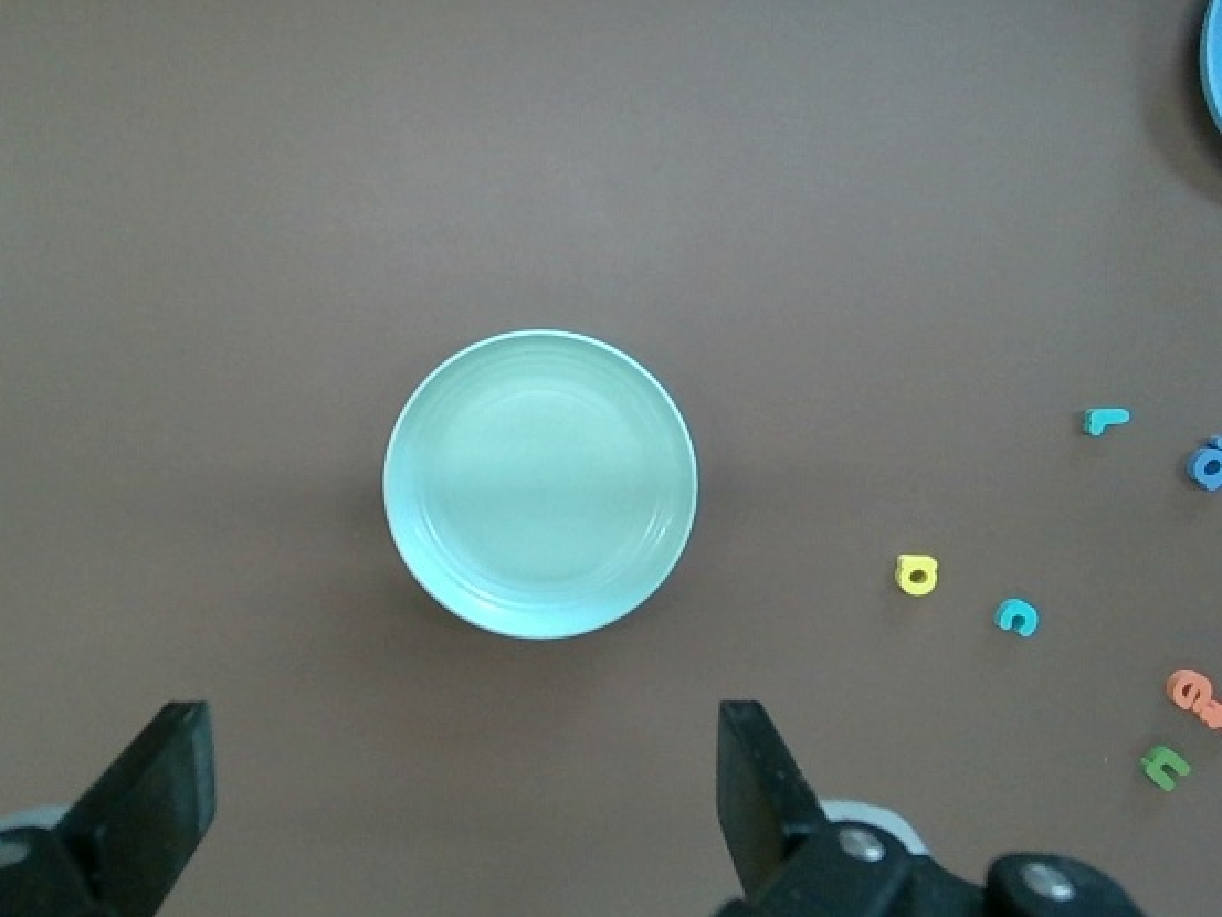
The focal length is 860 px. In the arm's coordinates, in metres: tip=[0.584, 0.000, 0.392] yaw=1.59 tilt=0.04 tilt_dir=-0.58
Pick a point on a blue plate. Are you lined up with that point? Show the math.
Blue plate: at (542, 462)
Spot straight below the gripper: (520, 418)
Error right in the picture ≈ 0.014 m
Error up in the picture ≈ -0.029 m
Picture right, in the arm's axes = (cos(yaw), sin(yaw)) = (cos(1.59), sin(1.59)) = (-0.019, 1.000)
Picture up, in the arm's axes = (-sin(yaw), cos(yaw)) = (-1.000, -0.019)
Move = error right × picture right + error up × picture up = 0.014 × (-0.019, 1.000) + (-0.029) × (-1.000, -0.019) = (0.029, 0.015) m
New position = tip + move = (0.584, 0.000) + (0.029, 0.015) = (0.613, 0.015) m
Length of the move = √(0.029² + 0.015²) = 0.033 m
Lined up (within 0.02 m)? 0.033 ≥ 0.02, so no
